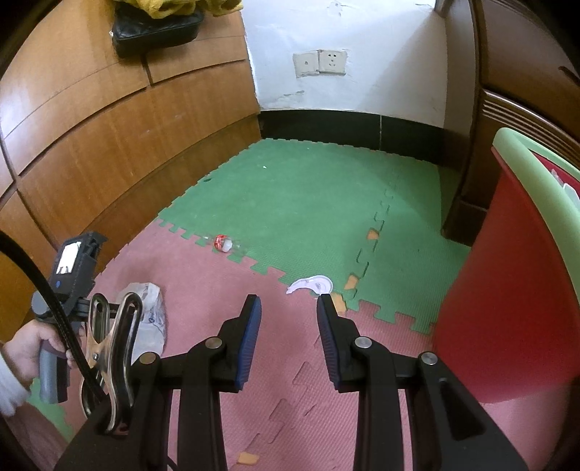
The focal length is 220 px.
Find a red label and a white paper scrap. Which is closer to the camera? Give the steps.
Red label: at (220, 242), depth ≈ 39.8 cm
White paper scrap: at (314, 284), depth ≈ 33.9 cm
Depths: 33.9 < 39.8
Closer: white paper scrap
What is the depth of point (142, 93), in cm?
36.2
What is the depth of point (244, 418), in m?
0.209
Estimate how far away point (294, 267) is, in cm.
37.1
